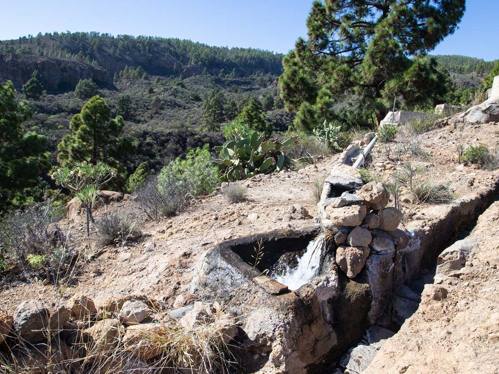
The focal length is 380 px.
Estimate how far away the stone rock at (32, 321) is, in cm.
255.5
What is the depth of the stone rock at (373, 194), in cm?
364.3
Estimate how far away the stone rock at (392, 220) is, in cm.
363.9
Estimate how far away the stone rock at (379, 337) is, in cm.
329.1
